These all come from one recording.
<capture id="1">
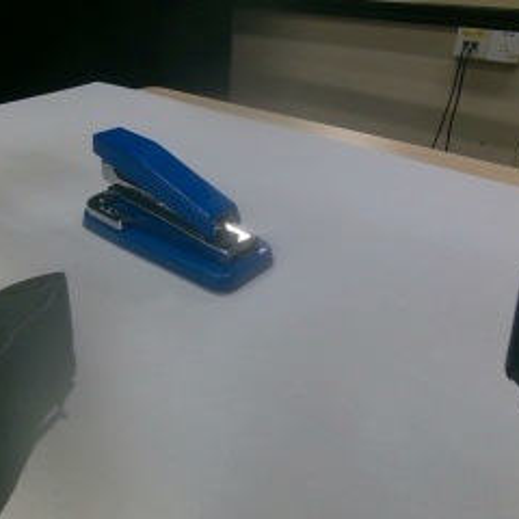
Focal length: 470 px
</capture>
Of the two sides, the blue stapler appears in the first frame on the left.
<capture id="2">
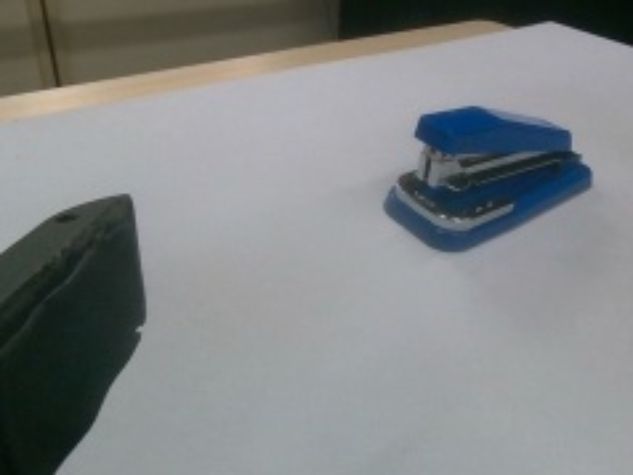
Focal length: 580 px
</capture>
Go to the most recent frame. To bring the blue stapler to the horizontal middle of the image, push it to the left.
